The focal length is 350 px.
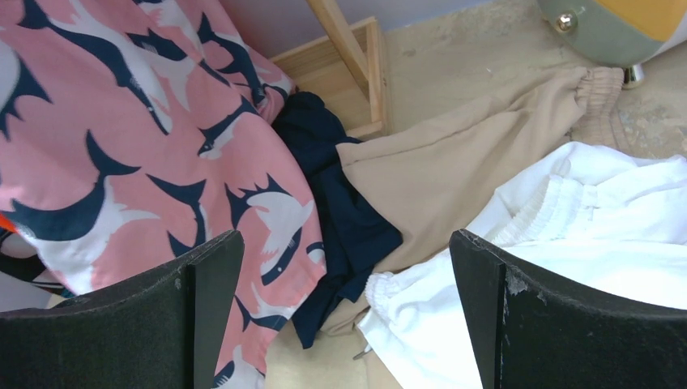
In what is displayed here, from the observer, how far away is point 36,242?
213 millimetres

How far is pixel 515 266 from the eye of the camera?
0.100 m

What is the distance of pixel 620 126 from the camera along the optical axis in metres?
0.373

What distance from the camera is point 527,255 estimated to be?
0.303 m

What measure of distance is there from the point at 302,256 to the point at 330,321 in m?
0.079

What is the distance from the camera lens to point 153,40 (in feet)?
1.118

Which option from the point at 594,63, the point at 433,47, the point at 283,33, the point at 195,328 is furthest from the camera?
the point at 283,33

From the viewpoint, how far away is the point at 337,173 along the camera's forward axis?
1.362 ft

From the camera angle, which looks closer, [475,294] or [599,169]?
[475,294]

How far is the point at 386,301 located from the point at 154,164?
9.41 inches

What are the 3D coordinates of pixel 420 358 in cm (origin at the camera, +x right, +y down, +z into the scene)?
(6.4, 14.2, 31.5)

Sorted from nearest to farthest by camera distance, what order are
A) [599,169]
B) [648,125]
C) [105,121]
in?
[105,121]
[599,169]
[648,125]

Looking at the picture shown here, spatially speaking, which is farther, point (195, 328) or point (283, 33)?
point (283, 33)

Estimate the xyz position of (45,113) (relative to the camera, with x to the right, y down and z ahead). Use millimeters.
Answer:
(-202, -57, 231)

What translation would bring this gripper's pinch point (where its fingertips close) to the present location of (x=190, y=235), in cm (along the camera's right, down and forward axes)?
(-13.5, 1.5, 15.1)

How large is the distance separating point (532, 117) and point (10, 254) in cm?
58.1

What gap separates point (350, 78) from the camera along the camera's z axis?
0.587 m

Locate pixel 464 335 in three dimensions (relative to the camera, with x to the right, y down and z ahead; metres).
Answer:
(0.098, 0.115, 0.300)

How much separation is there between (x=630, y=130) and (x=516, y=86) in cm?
12.7

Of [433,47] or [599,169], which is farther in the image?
[433,47]

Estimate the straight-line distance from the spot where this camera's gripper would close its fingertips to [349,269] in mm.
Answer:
256

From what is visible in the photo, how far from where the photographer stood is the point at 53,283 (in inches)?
16.11

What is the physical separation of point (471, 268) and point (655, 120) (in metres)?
0.384

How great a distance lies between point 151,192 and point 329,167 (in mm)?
208

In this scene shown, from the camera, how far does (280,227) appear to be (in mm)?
416

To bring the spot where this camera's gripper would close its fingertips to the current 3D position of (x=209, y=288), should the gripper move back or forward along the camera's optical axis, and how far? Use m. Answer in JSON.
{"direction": "back", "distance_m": 0.035}

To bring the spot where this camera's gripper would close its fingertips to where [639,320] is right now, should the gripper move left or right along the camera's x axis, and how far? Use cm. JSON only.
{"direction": "right", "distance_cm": 4.6}
